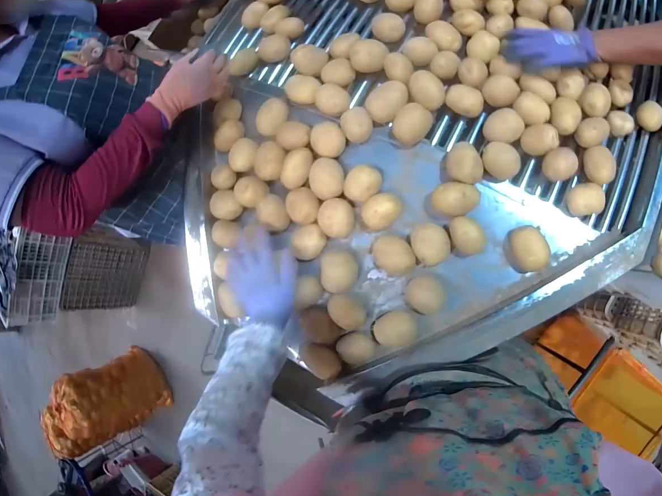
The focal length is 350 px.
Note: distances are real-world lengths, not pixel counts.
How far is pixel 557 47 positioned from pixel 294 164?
0.49 metres

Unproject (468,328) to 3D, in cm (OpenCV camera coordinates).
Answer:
(20.6, 12.4, 48.8)

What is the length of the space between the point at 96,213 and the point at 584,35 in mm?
806

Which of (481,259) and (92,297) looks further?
(92,297)

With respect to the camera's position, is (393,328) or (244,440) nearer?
(244,440)

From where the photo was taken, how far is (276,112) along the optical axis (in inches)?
23.78

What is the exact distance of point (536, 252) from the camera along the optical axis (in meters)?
0.44

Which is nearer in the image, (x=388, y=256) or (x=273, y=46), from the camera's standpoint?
(x=388, y=256)

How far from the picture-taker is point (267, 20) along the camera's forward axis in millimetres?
627

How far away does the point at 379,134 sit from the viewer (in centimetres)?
58.3

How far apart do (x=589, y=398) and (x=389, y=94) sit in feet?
3.76

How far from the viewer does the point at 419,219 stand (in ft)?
1.84

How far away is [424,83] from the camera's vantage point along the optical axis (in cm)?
52.3

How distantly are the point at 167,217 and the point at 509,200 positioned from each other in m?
0.61

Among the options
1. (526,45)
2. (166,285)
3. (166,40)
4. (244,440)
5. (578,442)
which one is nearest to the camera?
(578,442)

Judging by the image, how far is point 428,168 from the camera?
0.56 metres

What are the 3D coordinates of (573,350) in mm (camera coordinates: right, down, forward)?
(835, 365, 954)

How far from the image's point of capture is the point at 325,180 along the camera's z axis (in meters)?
0.57

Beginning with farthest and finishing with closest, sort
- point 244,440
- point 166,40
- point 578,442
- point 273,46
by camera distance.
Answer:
point 166,40 → point 273,46 → point 244,440 → point 578,442

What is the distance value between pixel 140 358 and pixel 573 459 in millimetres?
1821

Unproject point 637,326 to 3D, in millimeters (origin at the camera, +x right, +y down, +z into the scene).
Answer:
(851, 226, 674)

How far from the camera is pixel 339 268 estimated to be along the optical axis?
1.845 ft

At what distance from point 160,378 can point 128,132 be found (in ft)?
4.71
